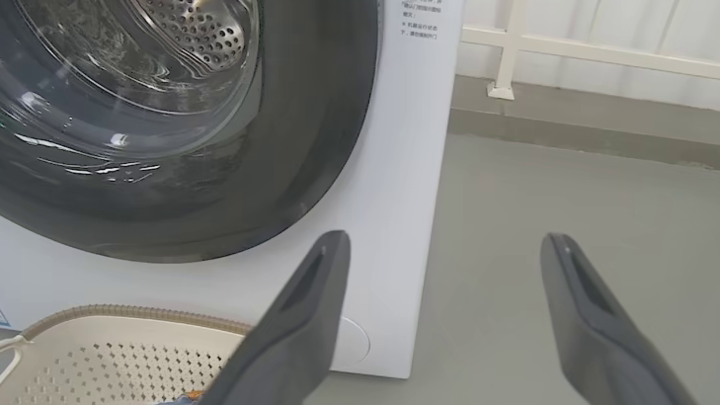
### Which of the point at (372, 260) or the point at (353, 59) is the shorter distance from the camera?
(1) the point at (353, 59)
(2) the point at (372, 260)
1

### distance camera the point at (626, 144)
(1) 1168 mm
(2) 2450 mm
1

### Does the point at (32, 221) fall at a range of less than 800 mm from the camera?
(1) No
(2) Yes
2

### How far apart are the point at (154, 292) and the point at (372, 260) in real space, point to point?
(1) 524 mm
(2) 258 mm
2

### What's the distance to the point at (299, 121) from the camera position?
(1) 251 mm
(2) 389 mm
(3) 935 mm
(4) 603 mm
2

